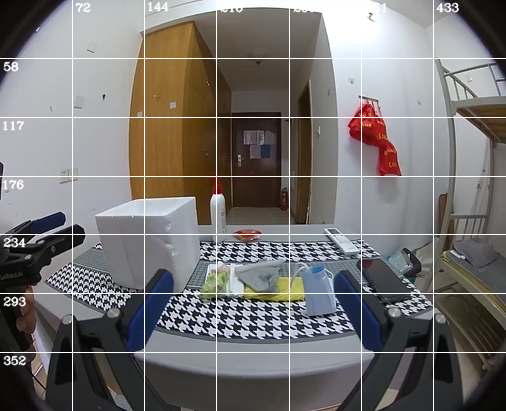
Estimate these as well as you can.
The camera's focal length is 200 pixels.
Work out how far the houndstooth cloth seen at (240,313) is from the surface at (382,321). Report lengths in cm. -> 27.9
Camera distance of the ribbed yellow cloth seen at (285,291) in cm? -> 33.5
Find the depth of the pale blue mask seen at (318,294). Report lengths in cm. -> 26.9
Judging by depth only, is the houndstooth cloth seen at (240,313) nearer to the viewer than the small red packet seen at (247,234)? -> yes
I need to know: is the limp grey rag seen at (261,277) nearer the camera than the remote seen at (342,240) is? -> yes
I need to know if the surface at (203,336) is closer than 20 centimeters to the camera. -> no
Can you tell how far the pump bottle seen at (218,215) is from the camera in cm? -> 56.2
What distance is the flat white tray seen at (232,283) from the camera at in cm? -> 36.7
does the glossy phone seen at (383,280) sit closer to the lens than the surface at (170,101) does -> yes
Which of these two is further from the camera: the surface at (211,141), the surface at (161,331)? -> surface at (211,141)
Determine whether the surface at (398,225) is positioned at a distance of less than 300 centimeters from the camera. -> yes
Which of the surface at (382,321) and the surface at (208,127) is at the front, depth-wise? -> surface at (382,321)
